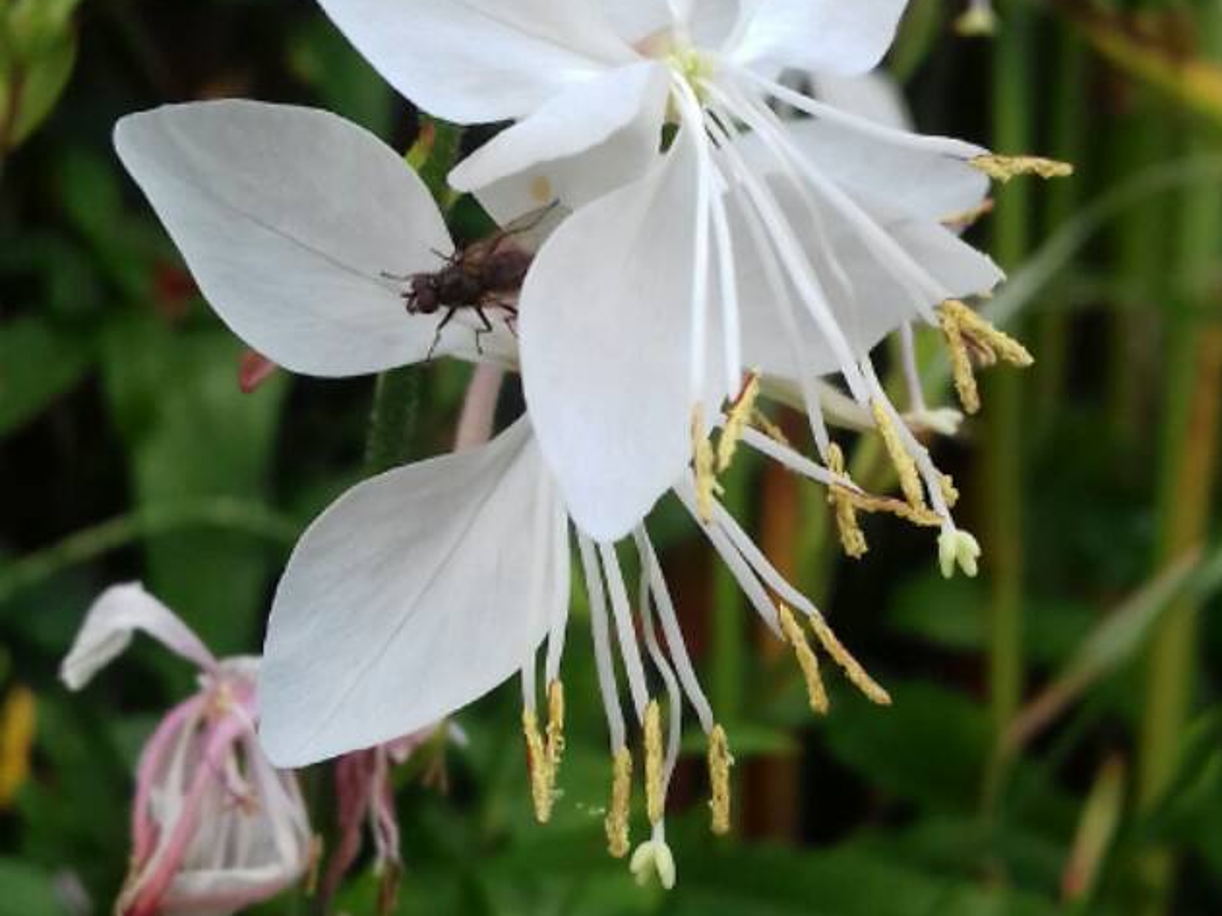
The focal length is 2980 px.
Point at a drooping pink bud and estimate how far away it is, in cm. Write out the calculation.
Position in the image: (198, 783)
Opposite edges: (136, 585), (233, 911)
Size in pixels = √((233 − 136)² + (911 − 585)²) = 340 px
Physical size ≈ 1.4 cm
Distance = focal length × physical size ÷ size in pixels = 2980 × 1.4 ÷ 340 = 12.3 cm
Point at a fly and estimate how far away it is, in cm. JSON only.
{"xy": [475, 279], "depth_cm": 10.9}
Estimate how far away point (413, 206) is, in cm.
10.8
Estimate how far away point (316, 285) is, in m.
0.11
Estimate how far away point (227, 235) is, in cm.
10.6
